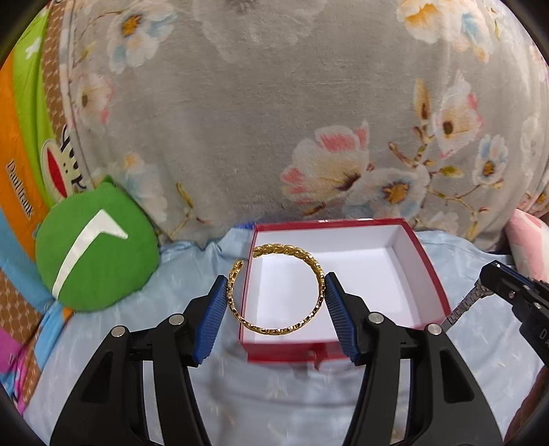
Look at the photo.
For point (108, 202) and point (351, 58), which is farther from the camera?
point (108, 202)
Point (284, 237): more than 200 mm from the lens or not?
Yes.
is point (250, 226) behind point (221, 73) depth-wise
Yes.
